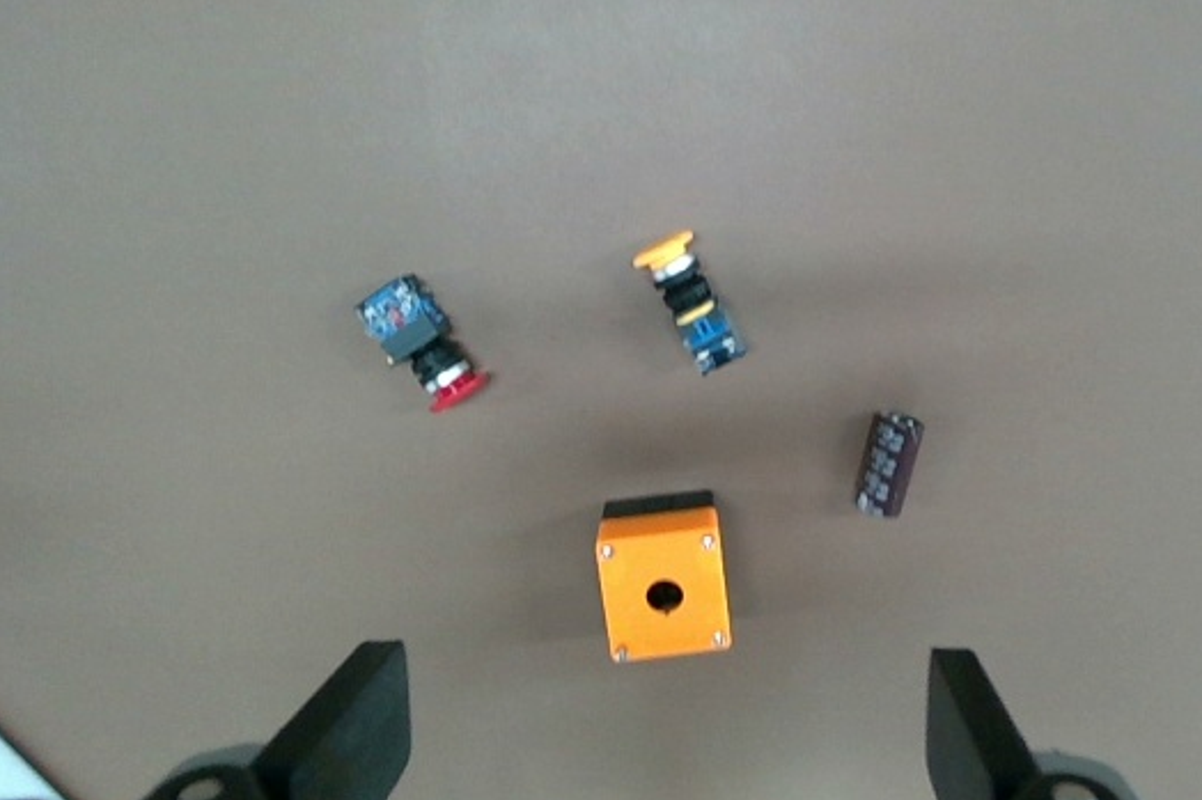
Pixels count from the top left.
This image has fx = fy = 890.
* **width of the orange-yellow pushbutton at (x=661, y=555) in scene (millimeters):** 71
* **the orange-yellow pushbutton at (x=661, y=555) distance to camera (millimeters):** 515
